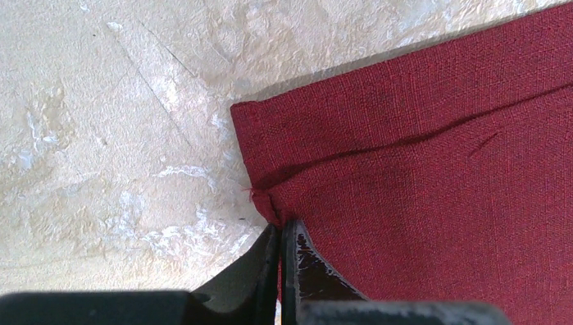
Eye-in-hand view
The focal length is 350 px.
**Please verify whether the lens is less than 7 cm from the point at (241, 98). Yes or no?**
No

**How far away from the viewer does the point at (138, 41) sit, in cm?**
11.8

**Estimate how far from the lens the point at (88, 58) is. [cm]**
12.0

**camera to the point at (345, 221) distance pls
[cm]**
14.8

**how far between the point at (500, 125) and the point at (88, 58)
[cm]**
15.3

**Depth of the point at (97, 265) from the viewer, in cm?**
15.3

